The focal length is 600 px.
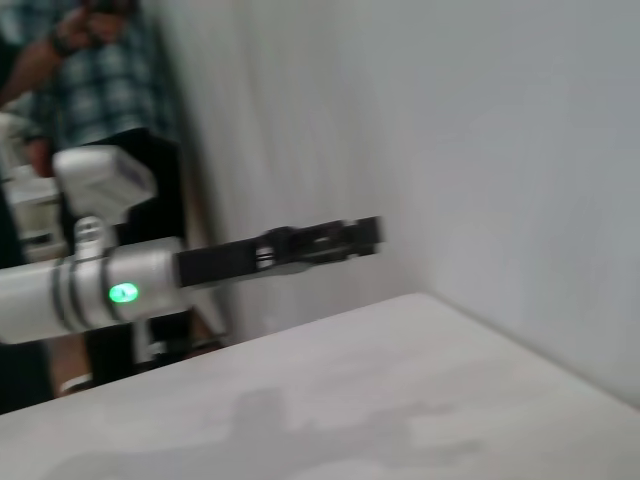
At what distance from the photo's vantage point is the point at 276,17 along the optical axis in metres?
0.94

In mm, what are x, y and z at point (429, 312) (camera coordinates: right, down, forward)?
(116, 80, 685)

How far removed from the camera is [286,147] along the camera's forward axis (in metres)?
1.03

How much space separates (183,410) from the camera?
0.60 meters

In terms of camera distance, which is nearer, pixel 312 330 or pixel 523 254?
pixel 523 254

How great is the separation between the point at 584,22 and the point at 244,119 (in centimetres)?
81.9

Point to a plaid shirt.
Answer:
(96,81)

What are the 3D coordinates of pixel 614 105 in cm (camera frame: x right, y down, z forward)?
(20.8, -9.8, 44.2)

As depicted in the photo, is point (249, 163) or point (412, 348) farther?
point (249, 163)

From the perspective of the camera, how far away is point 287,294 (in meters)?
1.22

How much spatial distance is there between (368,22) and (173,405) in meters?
0.48

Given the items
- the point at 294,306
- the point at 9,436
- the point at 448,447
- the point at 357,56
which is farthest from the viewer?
the point at 294,306

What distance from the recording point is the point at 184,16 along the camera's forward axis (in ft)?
4.45

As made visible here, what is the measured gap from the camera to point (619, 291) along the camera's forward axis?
1.573 ft

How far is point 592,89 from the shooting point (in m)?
0.46

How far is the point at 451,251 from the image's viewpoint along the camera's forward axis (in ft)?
2.20

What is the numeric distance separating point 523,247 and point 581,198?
8.6cm

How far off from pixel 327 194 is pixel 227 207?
1.876 feet
